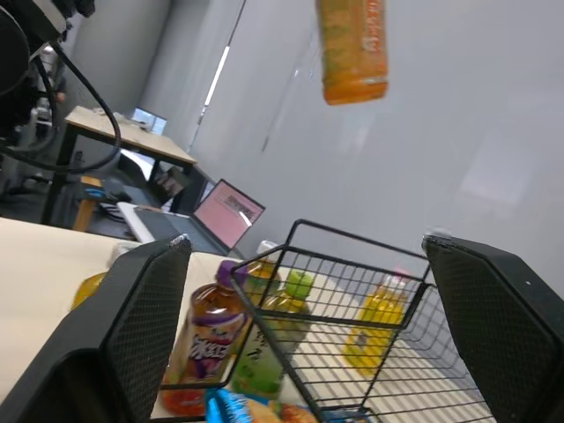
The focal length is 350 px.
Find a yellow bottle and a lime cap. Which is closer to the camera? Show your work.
Yellow bottle: pixel (365, 348), depth ≈ 52.2 cm
Lime cap: pixel (298, 282), depth ≈ 37.1 cm
Depths: 37.1 < 52.2
Closer: lime cap
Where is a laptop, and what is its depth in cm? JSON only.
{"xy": [210, 233], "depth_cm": 125.0}
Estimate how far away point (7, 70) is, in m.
0.217
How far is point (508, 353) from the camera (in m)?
0.067
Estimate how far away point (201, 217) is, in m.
1.332
